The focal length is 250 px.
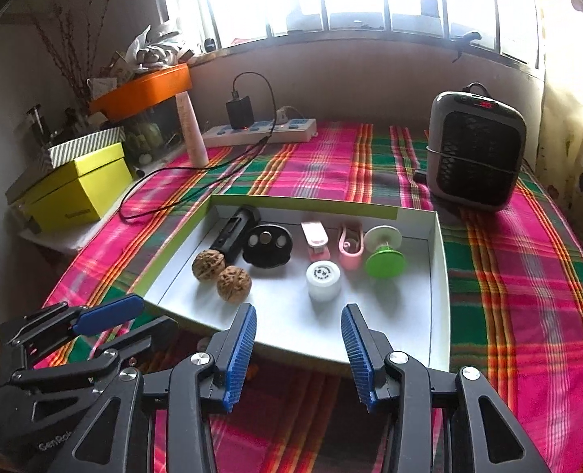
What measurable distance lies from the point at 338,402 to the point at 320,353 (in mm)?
38

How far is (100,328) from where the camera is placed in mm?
125

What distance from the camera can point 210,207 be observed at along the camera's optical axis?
276 millimetres

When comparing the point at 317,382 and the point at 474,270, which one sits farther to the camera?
the point at 474,270

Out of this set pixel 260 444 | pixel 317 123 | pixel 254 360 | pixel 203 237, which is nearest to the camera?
pixel 260 444

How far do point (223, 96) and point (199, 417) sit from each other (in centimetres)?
68.5

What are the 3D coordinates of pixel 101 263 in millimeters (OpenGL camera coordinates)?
(-266, -34, -276)

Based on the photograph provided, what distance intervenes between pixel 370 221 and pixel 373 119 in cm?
39.9

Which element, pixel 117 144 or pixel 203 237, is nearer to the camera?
pixel 203 237

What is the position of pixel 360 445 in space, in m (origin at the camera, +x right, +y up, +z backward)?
(0.042, -0.127, -0.109)

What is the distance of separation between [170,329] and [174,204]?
0.252 m

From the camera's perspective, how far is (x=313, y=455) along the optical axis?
0.357 ft

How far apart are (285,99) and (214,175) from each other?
0.981 feet

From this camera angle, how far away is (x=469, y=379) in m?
0.057

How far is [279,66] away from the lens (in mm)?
495

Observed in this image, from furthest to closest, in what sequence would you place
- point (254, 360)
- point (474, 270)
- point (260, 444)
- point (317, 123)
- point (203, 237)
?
point (317, 123), point (203, 237), point (474, 270), point (254, 360), point (260, 444)

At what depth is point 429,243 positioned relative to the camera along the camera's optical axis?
21.2cm

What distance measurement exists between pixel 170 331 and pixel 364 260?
0.164m

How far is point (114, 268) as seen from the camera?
0.264m

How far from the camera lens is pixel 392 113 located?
493mm

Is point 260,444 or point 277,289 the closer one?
point 260,444

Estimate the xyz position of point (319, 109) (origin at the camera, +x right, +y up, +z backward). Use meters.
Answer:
(0.064, 0.304, -0.540)

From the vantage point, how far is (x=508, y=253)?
0.190 meters
